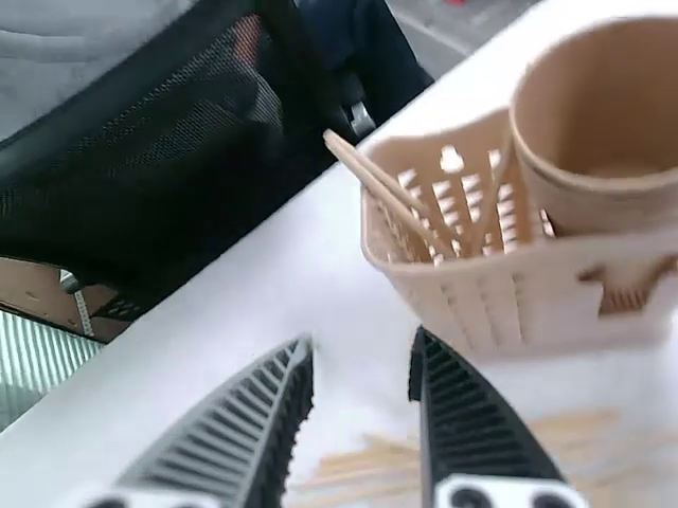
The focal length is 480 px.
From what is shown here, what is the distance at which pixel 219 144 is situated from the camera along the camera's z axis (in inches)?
19.44

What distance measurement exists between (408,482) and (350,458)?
4.2 centimetres

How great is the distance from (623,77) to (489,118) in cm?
5.6

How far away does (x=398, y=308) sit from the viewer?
1.199 feet

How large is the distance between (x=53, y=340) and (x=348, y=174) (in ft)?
2.904

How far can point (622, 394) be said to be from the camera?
0.942 ft

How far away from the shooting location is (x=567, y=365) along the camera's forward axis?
0.305m

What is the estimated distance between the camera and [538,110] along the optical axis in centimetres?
19.8

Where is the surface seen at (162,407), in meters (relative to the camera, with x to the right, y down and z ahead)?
(-0.147, 0.127, 0.399)

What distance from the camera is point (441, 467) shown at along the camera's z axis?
82 mm

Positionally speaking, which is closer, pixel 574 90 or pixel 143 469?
pixel 143 469

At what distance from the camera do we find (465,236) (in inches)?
11.50

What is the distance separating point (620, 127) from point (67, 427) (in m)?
0.472

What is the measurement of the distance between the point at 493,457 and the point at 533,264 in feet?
0.416

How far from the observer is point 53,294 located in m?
1.110

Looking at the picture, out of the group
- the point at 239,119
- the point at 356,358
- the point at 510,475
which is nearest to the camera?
the point at 510,475

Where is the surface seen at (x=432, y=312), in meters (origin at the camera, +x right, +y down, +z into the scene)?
(0.048, 0.030, 0.248)

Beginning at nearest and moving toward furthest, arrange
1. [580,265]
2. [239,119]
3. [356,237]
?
[580,265] < [356,237] < [239,119]

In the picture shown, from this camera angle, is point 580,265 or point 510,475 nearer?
point 510,475

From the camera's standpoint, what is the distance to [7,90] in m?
0.391

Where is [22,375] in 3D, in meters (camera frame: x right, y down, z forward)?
(-0.600, 0.228, 0.908)

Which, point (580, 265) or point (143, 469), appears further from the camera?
point (580, 265)

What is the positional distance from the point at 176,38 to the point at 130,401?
30.2 cm
